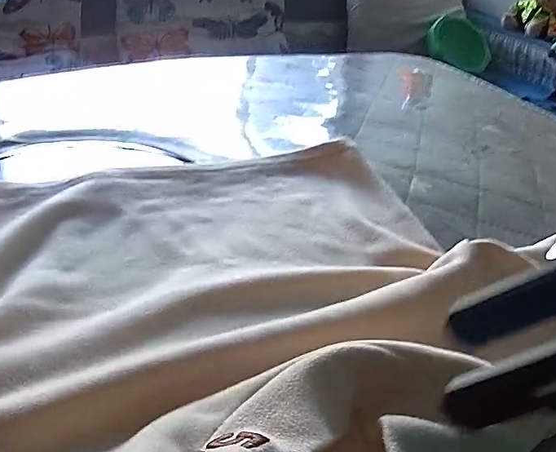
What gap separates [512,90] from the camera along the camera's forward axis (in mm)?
2069

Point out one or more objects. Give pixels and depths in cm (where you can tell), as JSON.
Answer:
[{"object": "small brown logo", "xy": [241, 439]}, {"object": "cream garment", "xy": [162, 270], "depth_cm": 31.4}]

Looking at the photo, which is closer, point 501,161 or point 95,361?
point 95,361

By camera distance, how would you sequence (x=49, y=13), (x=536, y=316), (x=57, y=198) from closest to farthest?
1. (x=536, y=316)
2. (x=57, y=198)
3. (x=49, y=13)

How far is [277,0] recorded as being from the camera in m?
2.04

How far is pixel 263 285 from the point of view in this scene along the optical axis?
0.29m

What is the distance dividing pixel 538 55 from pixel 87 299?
90.63 inches

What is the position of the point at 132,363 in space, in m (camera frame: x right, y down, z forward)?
(-0.058, 0.054, 0.231)

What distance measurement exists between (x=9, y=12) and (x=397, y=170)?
5.097 feet

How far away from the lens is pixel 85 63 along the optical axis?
1.79 metres

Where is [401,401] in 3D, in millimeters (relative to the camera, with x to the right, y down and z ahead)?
(43, 59, 201)

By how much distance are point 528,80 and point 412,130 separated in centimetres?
193.0

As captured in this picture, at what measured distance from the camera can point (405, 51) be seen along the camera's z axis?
2.24 m

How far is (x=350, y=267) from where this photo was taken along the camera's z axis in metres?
0.31

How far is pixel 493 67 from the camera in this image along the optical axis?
2.31 meters

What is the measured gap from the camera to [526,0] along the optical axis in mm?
2346

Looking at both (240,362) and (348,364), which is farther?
(240,362)

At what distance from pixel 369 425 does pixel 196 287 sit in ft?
0.40
